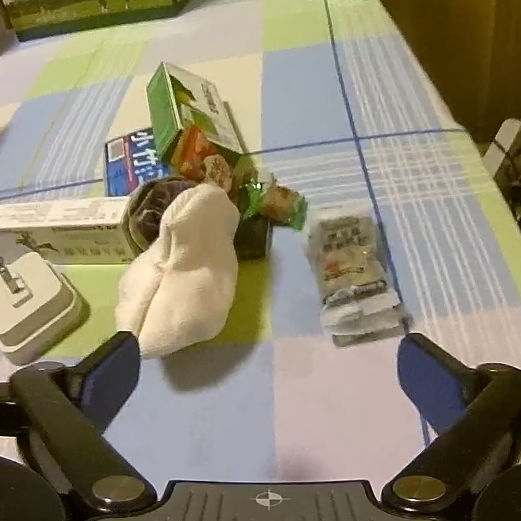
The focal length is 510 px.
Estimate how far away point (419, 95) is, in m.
0.43
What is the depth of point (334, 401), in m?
0.25
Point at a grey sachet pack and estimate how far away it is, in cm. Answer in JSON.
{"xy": [356, 281], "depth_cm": 27.7}
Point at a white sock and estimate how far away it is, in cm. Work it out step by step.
Location: (184, 275)
Opposite edges: (148, 249), (231, 305)
Span in pixels = √((231 - 148)² + (305 - 249)²) = 100 px
True span ≈ 5.3 cm
Distance = focal length × true span / span in pixels = 510 × 5.3 / 100 = 27.0 cm
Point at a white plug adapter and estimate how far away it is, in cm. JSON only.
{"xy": [29, 301], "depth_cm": 29.4}
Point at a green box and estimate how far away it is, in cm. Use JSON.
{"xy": [190, 110], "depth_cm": 38.6}
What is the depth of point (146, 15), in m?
0.65
